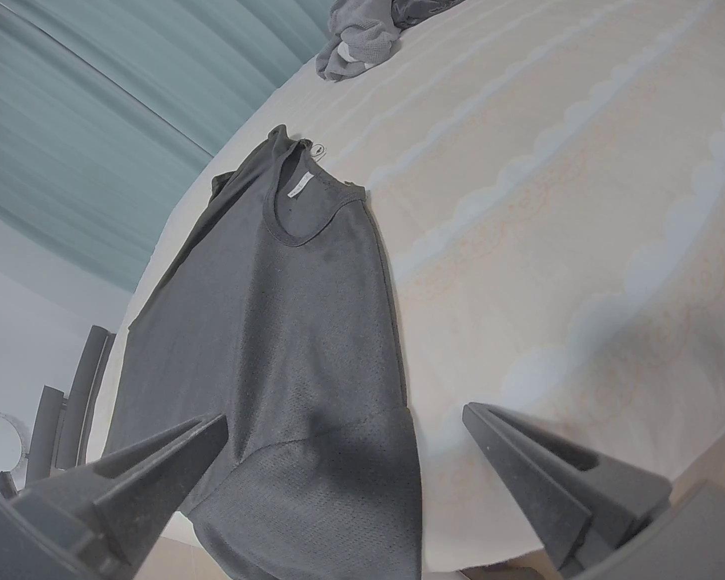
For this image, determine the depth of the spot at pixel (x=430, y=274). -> about 4.8 in
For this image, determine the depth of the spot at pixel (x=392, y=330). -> about 4.7 in
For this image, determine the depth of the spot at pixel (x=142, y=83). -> about 34.4 in
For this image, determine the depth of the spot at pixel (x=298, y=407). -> about 4.9 in
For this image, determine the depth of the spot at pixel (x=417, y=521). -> about 3.0 in
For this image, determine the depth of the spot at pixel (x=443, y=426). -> about 3.5 in
